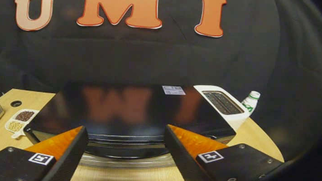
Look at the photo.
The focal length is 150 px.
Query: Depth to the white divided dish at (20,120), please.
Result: 35.9 cm
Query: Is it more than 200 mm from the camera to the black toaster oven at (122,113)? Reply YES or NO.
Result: YES
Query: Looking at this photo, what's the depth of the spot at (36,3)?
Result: 42.4 cm
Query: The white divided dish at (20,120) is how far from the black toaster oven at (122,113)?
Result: 45.5 cm
